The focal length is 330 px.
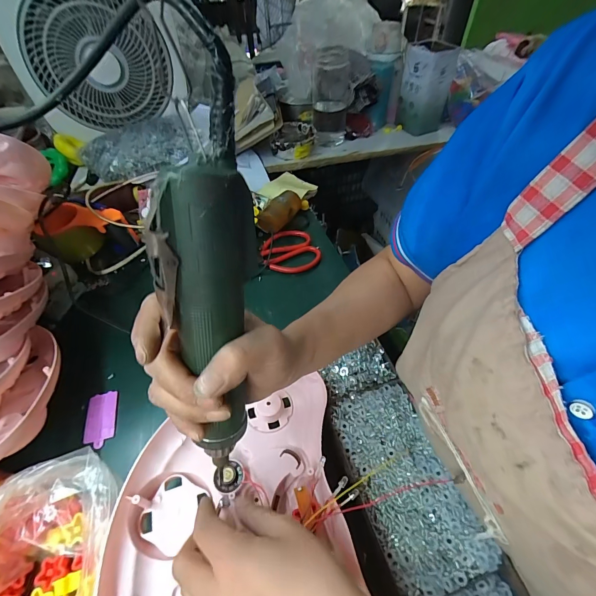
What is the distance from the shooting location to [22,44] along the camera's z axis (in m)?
0.633

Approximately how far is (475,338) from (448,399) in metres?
0.051

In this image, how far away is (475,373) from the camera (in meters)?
0.214

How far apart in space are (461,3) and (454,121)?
1.026 metres

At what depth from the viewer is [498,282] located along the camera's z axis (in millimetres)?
212

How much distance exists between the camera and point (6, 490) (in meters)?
0.296

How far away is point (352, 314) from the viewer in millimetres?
323

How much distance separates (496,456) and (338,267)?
0.422m

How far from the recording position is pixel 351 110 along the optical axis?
0.813m

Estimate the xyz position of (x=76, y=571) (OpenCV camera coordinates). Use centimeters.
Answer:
(-20.6, 25.5, 30.3)

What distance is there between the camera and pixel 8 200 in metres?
0.390

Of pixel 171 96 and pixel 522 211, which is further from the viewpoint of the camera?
pixel 171 96

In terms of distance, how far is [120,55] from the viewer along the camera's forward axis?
0.676m

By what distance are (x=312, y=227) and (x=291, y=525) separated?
20.66 inches

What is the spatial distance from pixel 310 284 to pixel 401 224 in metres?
0.251

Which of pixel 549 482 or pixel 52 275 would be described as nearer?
pixel 549 482

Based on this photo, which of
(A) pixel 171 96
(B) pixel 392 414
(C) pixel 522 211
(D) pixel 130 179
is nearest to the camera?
(C) pixel 522 211

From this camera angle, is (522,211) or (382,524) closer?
(522,211)

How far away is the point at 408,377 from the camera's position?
0.309 m

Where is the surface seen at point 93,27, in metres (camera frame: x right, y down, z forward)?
(-0.406, -0.538, 0.647)

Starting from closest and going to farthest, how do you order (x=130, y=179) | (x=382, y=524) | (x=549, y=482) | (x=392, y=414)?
1. (x=549, y=482)
2. (x=382, y=524)
3. (x=392, y=414)
4. (x=130, y=179)

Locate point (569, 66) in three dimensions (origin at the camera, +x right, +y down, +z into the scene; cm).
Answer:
(15.1, -12.9, 18.2)
